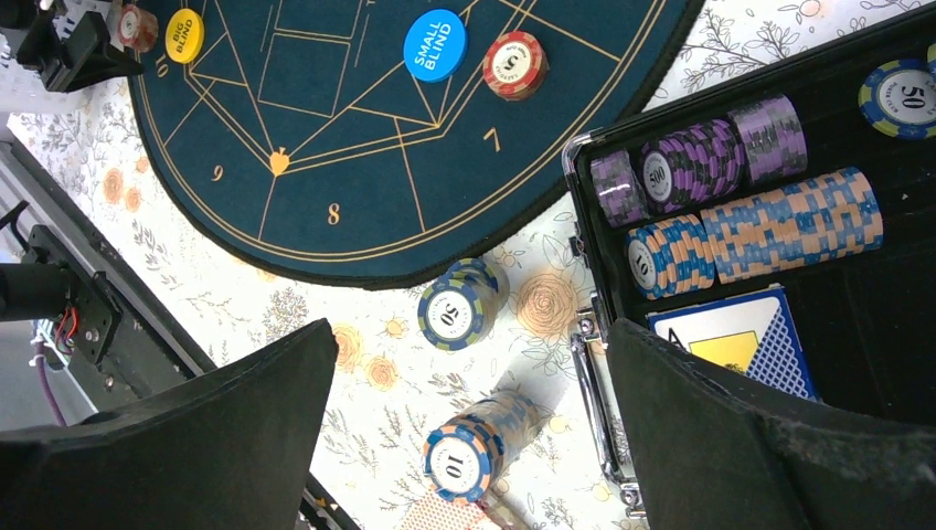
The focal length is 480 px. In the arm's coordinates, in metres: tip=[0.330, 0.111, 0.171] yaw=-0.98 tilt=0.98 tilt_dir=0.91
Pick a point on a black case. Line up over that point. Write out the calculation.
Black case: at (862, 297)
Going straight down, the gripper lands at: (574, 309)
Offset right in the image ≈ 0.136 m
Offset up in the image ≈ 0.007 m
Image right, in the arm's axes = (cos(yaw), sin(yaw)) = (cos(-0.98), sin(-0.98)) = (0.557, -0.830)
Image up, in the arm's axes = (-sin(yaw), cos(yaw)) = (0.830, 0.557)
Move = offset right × image right + offset up × image up = 0.136 × (0.557, -0.830) + 0.007 × (0.830, 0.557) = (0.082, -0.109) m
New position = tip + move = (0.330, 0.111) + (0.082, -0.109) = (0.412, 0.002) m
Length of the move = √(0.082² + (-0.109)²) = 0.136 m
Lined up already (within 0.02 m)? 0.136 ≥ 0.02, so no
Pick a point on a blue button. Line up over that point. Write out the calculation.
Blue button: at (437, 38)
Going straight down, the gripper lands at: (574, 309)
Offset right in the image ≈ -0.099 m
Offset up in the image ≈ 0.189 m
Image right, in the arm's axes = (cos(yaw), sin(yaw)) = (cos(-0.98), sin(-0.98)) = (0.557, -0.830)
Image up, in the arm's axes = (-sin(yaw), cos(yaw)) = (0.830, 0.557)
Move = offset right × image right + offset up × image up = -0.099 × (0.557, -0.830) + 0.189 × (0.830, 0.557) = (0.102, 0.187) m
New position = tip + move = (0.330, 0.111) + (0.102, 0.187) = (0.432, 0.298) m
Length of the move = √(0.102² + 0.187²) = 0.213 m
Lined up already (within 0.02 m)? 0.213 ≥ 0.02, so no
